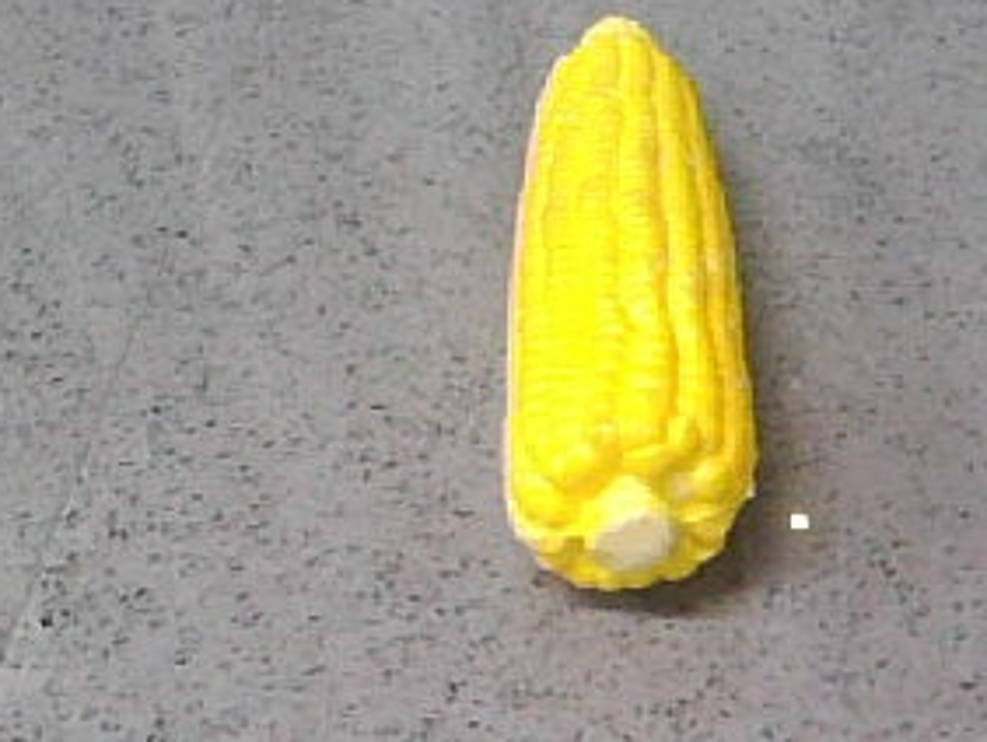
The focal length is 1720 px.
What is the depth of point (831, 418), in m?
0.380
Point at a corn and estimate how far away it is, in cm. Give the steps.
Position in the image: (624, 390)
Opposite edges: (512, 302), (740, 302)
Apparent span = 740 - 512 = 228 px
Actual span ~ 4.6 cm
Depth = focal length * actual span / apparent span = 1720 * 4.6 / 228 = 34.7 cm
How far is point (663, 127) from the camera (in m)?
0.387
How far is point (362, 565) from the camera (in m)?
0.351
